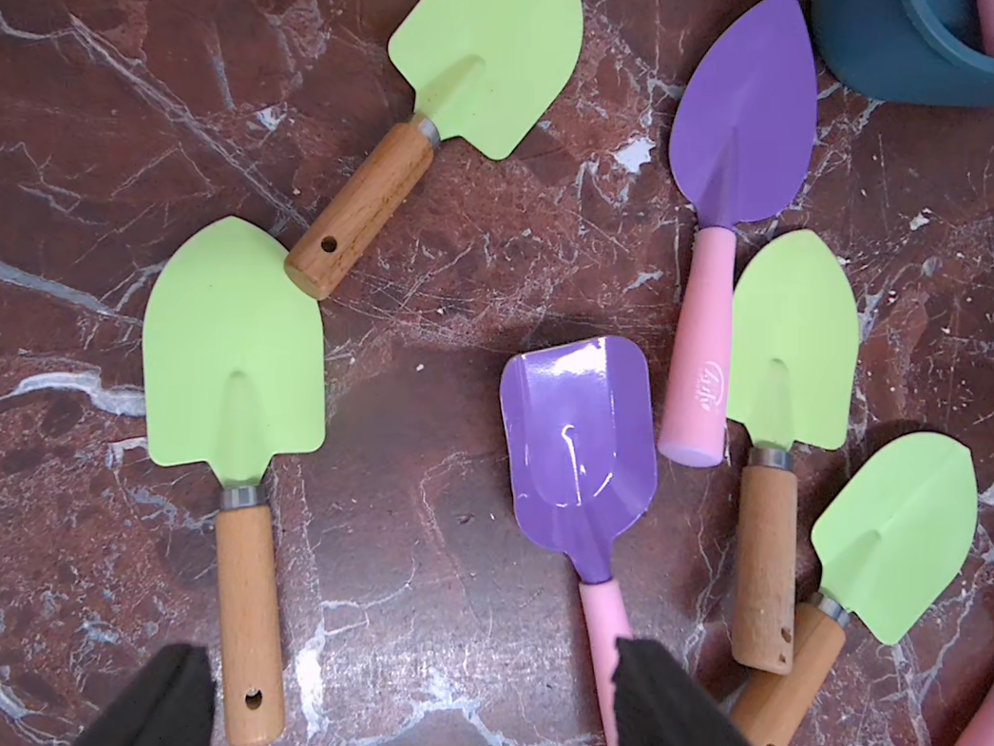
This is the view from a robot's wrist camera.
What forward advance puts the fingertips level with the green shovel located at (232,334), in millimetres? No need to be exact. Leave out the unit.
178
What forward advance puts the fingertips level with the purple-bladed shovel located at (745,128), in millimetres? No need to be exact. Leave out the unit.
255
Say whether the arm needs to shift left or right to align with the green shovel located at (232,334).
left
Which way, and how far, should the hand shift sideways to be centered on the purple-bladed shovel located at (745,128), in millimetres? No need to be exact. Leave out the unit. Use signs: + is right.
165
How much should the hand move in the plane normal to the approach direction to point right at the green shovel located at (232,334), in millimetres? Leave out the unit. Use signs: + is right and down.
(-75, 43)
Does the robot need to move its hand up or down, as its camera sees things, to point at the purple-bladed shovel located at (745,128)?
up
